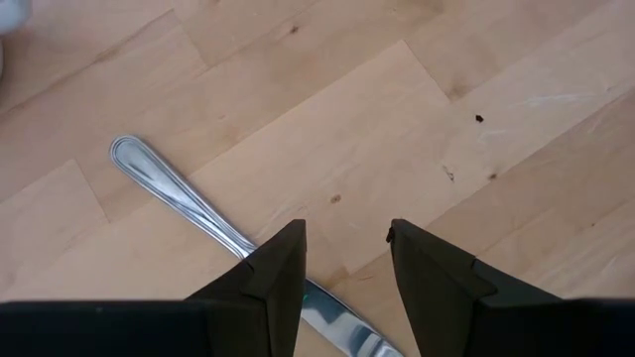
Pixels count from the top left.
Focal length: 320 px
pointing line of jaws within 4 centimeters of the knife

No.

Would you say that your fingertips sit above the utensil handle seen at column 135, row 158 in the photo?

No.

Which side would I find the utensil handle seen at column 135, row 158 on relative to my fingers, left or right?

left

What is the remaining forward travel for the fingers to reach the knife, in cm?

3.5

